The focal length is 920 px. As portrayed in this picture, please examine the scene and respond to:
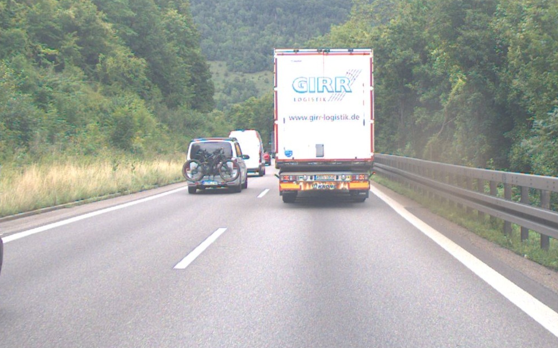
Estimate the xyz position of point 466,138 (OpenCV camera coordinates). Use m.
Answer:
(10.11, -1.83, 48.95)

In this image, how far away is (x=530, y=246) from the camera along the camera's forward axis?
14.3 metres

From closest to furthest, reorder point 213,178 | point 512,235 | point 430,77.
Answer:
point 512,235 → point 213,178 → point 430,77

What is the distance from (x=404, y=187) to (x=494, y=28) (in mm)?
13659

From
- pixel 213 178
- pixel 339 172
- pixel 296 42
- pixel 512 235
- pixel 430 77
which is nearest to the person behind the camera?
pixel 512 235

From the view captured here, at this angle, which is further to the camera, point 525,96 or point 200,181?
point 525,96

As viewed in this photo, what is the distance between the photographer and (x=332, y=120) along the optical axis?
2286 centimetres

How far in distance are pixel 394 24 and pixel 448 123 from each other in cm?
1487

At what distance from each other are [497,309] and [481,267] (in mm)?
3026

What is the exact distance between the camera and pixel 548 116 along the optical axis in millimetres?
32355

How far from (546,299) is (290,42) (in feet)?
46.7

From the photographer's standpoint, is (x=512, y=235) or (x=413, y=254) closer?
(x=413, y=254)

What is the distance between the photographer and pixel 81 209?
24341mm

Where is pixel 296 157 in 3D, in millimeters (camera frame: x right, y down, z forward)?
(443, -406, 22927)

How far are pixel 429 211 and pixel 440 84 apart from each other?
37081mm

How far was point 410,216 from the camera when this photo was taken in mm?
21038

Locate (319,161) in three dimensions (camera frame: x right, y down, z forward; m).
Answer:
(1.01, -0.30, 22.93)

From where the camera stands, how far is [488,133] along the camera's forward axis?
43156 millimetres

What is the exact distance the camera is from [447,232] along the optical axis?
674 inches

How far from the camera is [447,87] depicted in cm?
5691

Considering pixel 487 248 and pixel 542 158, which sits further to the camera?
pixel 542 158

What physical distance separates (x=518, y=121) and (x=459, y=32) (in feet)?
16.7

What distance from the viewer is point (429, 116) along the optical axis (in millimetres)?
59057
